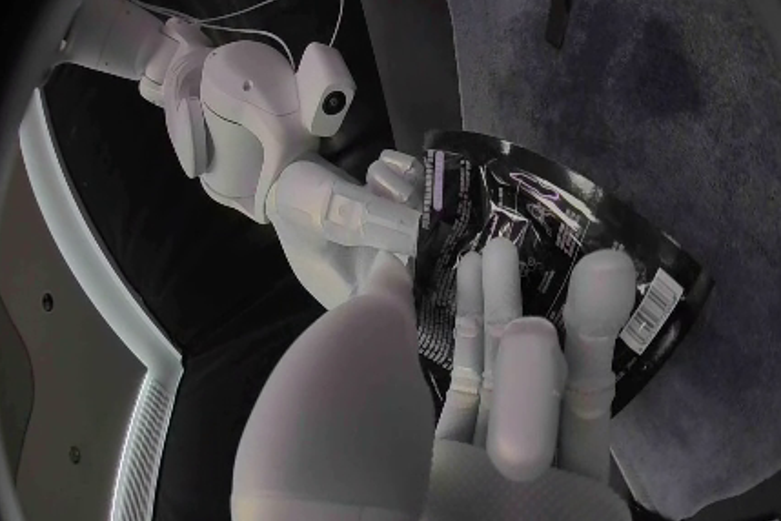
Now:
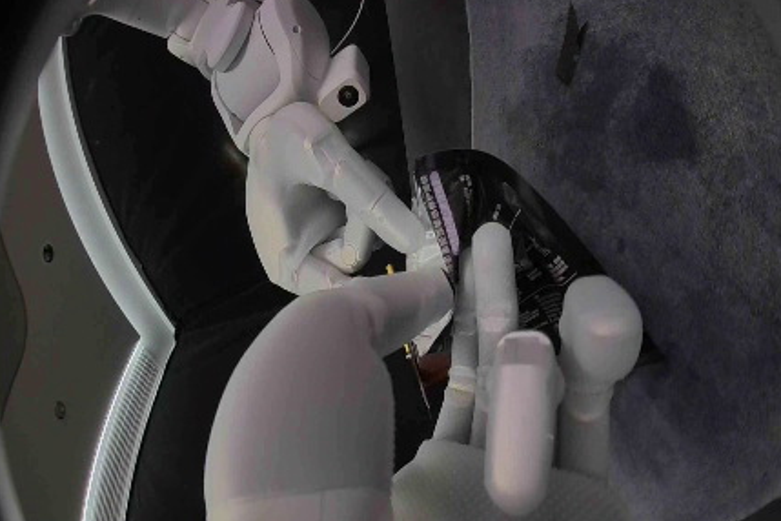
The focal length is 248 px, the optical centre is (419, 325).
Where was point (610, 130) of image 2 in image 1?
[609, 89]
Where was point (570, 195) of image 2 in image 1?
[572, 163]
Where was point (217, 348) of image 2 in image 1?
[225, 369]
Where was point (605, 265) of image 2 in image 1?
[614, 231]
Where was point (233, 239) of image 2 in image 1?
[231, 258]
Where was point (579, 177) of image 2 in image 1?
[580, 143]
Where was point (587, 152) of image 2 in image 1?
[585, 115]
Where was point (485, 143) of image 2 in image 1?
[476, 121]
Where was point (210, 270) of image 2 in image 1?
[211, 292]
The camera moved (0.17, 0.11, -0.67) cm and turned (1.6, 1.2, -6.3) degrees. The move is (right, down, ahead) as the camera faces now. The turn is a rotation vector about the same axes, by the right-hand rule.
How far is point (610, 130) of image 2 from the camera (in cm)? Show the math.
Same point in image 1: (609, 89)
Lens distortion: too large to triangulate
Depth ≈ 8.6 cm
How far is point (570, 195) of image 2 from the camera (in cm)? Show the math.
Same point in image 1: (572, 163)
Lens distortion: too large to triangulate
Depth ≈ 12.9 cm
